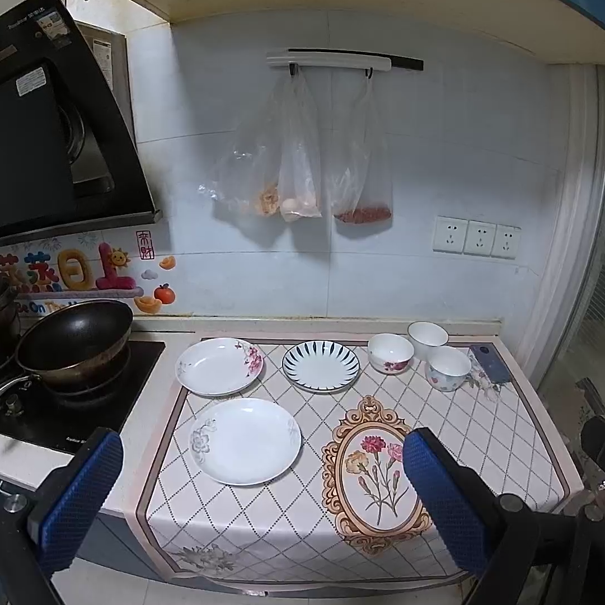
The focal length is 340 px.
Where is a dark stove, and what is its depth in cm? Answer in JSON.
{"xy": [29, 412], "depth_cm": 71.6}
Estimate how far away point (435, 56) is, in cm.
53.3
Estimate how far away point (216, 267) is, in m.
0.914
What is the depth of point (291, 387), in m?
0.801
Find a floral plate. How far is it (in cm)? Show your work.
Position in the image: (216, 367)
Edge pixels: (176, 367), (262, 367)
Span in pixels = 262 − 176 = 86 px
True span ≈ 21.8 cm
Distance from the camera = focal length × true span ÷ span in pixels = 340 × 21.8 ÷ 86 = 86.2 cm
